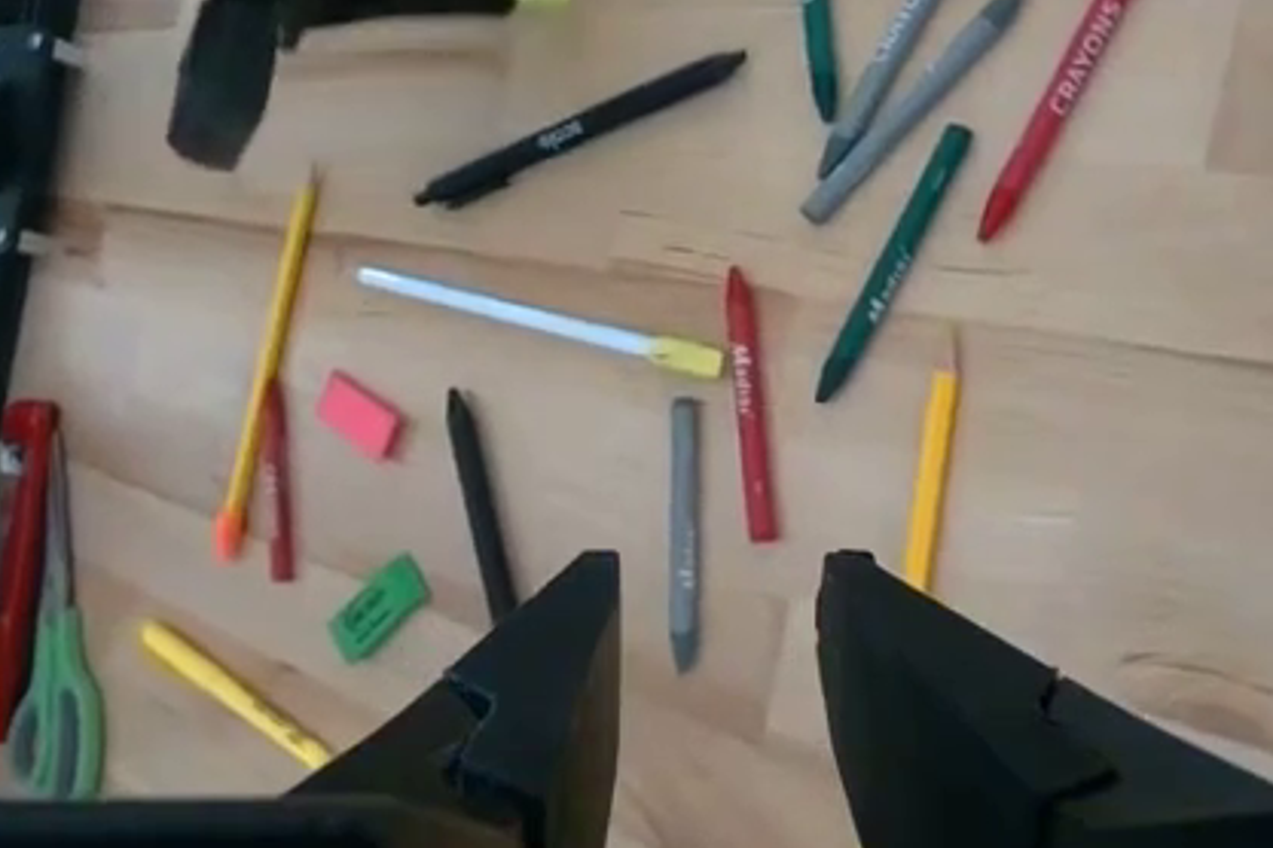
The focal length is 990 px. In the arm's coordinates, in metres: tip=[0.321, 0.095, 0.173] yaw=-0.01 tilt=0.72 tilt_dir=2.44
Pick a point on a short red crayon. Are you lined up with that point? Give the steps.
Short red crayon: at (1103, 22)
Going straight down, the gripper lands at: (1067, 536)
Offset right in the image ~ 0.014 m
Offset up in the image ~ 0.138 m
Image right, in the arm's axes = (cos(yaw), sin(yaw)) = (cos(-0.01), sin(-0.01)) = (1.000, -0.010)
Image up, in the arm's axes = (-sin(yaw), cos(yaw)) = (0.010, 1.000)
Move = offset right * image right + offset up * image up = 0.014 * (1.000, -0.010) + 0.138 * (0.010, 1.000) = (0.015, 0.138) m
New position = tip + move = (0.321, 0.095) + (0.015, 0.138) = (0.336, 0.233) m
Length of the move = sqrt(0.015**2 + 0.138**2) = 0.139 m
Lined up (within 0.02 m)? 0.139 >= 0.02, so no
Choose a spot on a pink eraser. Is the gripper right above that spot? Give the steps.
Pink eraser: at (355, 413)
Going straight down, the gripper lands at: (1067, 536)
Offset right in the image ~ -0.268 m
Offset up in the image ~ 0.044 m
Image right, in the arm's axes = (cos(yaw), sin(yaw)) = (cos(-0.01), sin(-0.01)) = (1.000, -0.010)
Image up, in the arm's axes = (-sin(yaw), cos(yaw)) = (0.010, 1.000)
Move = offset right * image right + offset up * image up = -0.268 * (1.000, -0.010) + 0.044 * (0.010, 1.000) = (-0.268, 0.047) m
New position = tip + move = (0.321, 0.095) + (-0.268, 0.047) = (0.053, 0.142) m
Length of the move = sqrt((-0.268)**2 + 0.047**2) = 0.272 m
Lined up (within 0.02 m)? 0.272 >= 0.02, so no
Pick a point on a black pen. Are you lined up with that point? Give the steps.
Black pen: at (688, 80)
Going straight down, the gripper lands at: (1067, 536)
Offset right in the image ~ -0.113 m
Offset up in the image ~ 0.150 m
Image right, in the arm's axes = (cos(yaw), sin(yaw)) = (cos(-0.01), sin(-0.01)) = (1.000, -0.010)
Image up, in the arm's axes = (-sin(yaw), cos(yaw)) = (0.010, 1.000)
Move = offset right * image right + offset up * image up = -0.113 * (1.000, -0.010) + 0.150 * (0.010, 1.000) = (-0.112, 0.151) m
New position = tip + move = (0.321, 0.095) + (-0.112, 0.151) = (0.209, 0.246) m
Length of the move = sqrt((-0.112)**2 + 0.151**2) = 0.188 m
Lined up (within 0.02 m)? 0.188 >= 0.02, so no
